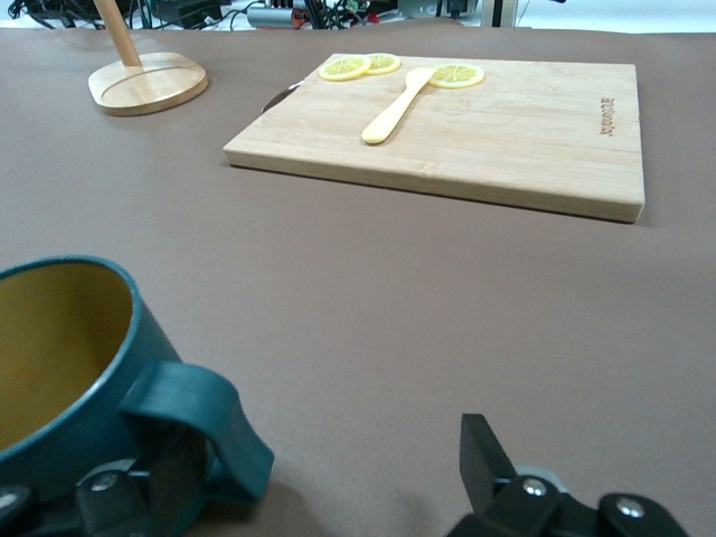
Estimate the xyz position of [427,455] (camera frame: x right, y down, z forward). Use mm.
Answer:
(29, 80, 190)

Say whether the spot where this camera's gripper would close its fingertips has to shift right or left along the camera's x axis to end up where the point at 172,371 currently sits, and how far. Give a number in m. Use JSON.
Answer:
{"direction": "left", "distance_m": 0.046}

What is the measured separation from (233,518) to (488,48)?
52.5 cm

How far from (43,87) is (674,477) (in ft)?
2.647

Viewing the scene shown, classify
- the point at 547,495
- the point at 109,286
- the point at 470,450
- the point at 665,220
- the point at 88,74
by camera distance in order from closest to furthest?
the point at 547,495 < the point at 470,450 < the point at 109,286 < the point at 665,220 < the point at 88,74

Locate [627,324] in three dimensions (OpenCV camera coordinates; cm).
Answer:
(14.1, 2.7, 22.8)

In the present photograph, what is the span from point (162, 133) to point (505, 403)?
0.434 meters

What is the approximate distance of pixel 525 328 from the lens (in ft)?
0.764

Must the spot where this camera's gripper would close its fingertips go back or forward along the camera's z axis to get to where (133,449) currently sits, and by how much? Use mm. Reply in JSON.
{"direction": "back", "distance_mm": 36}

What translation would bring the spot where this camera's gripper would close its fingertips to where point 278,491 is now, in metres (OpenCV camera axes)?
(-0.025, 0.031, 0.020)

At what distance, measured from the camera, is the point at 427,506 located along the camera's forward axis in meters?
0.175

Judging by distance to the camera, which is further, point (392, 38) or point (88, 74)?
point (88, 74)

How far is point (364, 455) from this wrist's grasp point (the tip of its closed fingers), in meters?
0.036

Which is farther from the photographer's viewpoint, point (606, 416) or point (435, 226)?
point (435, 226)

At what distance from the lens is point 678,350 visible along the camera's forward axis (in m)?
0.214

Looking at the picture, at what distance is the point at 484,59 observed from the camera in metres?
0.480

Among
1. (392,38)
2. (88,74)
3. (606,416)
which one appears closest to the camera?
(606,416)

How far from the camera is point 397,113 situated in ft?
1.253

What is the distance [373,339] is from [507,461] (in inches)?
4.90

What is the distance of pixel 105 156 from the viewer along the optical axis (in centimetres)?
43.5

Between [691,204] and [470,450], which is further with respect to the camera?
[691,204]

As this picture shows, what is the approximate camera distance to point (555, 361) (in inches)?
8.53

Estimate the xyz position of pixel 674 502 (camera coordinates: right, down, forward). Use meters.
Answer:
(0.121, 0.089, 0.167)

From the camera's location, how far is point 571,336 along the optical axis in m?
0.227

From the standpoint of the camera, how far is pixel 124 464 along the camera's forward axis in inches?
4.88

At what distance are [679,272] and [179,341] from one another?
293 millimetres

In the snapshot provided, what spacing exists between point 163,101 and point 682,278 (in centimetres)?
52.7
